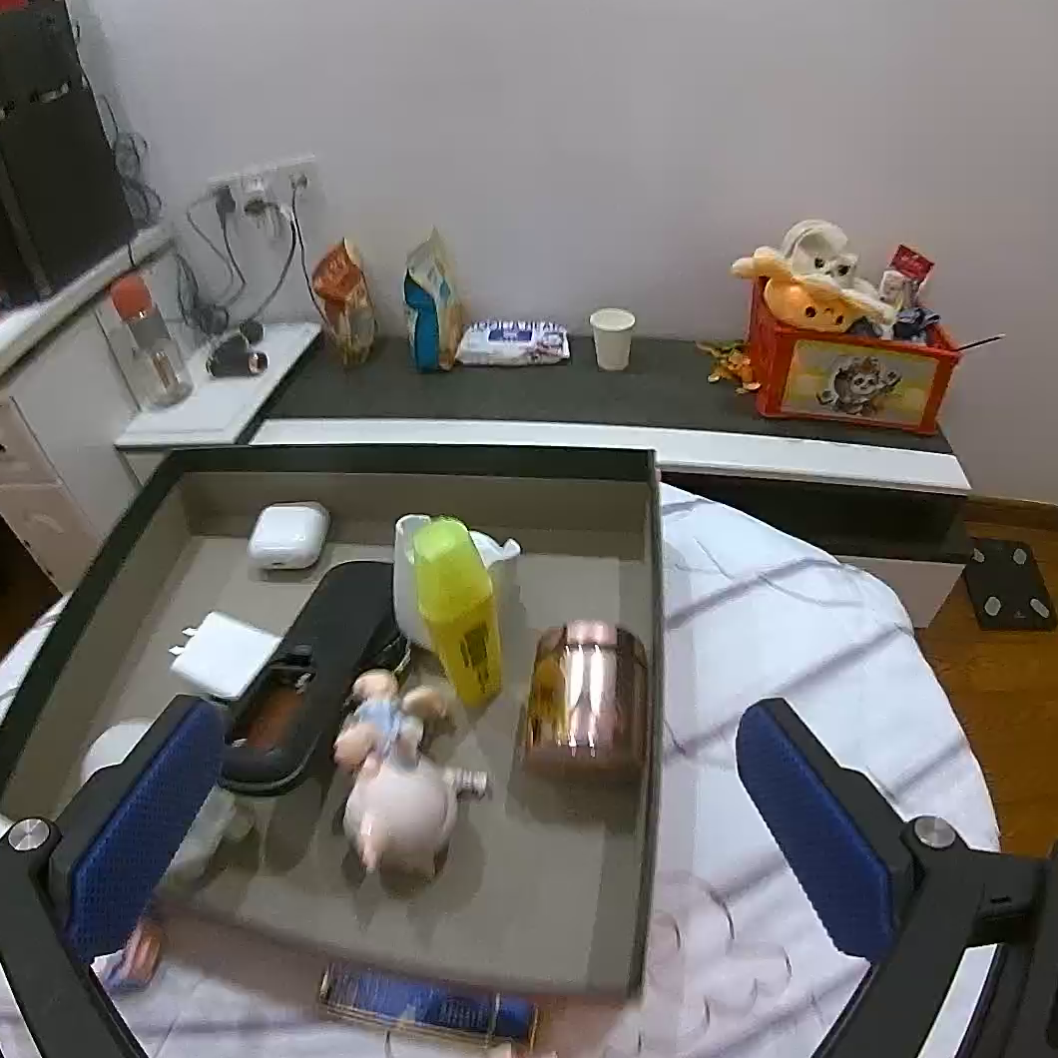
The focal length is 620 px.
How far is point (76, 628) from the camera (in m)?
0.268
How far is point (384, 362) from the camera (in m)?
1.114
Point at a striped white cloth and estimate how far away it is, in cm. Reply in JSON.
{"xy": [745, 987], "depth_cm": 16.3}
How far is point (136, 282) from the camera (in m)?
0.898
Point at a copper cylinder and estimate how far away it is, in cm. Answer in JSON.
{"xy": [584, 721], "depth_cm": 20.7}
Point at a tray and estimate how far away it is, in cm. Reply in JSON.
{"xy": [539, 892], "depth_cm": 20.3}
